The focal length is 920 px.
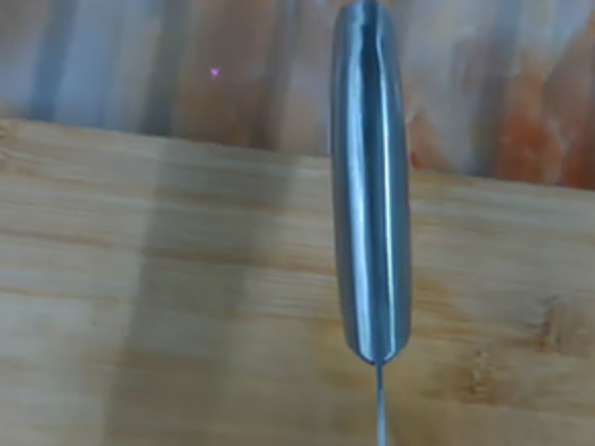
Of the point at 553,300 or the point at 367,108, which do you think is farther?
the point at 553,300

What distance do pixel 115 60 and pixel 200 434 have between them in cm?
13.9

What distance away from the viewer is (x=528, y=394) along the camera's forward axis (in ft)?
1.017

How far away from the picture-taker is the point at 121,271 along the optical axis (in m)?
0.322

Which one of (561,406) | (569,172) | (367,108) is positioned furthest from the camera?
(569,172)

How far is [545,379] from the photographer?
0.310 meters

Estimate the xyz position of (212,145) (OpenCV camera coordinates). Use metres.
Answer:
(-0.029, -0.027, 0.324)

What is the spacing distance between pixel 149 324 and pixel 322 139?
3.56 inches

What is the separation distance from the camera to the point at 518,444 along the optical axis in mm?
309

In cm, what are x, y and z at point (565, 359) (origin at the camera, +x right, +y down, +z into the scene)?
(9.2, 4.7, 31.0)

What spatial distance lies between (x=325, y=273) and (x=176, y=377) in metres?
0.061

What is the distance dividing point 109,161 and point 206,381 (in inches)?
3.25

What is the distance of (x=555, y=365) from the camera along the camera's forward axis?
310mm

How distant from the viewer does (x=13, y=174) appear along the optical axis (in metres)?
0.327

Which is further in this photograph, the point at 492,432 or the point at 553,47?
the point at 553,47

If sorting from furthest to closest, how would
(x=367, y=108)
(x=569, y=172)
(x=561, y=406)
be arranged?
(x=569, y=172), (x=561, y=406), (x=367, y=108)

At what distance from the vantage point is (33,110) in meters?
0.347

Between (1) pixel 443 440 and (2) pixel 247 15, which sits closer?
(1) pixel 443 440

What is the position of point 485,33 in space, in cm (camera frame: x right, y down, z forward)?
(7.0, -7.1, 33.9)

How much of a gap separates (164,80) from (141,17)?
0.082 feet

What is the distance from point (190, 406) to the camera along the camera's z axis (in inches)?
12.45

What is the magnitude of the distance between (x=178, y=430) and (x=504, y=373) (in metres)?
0.113

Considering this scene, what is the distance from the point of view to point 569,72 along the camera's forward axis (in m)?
0.336
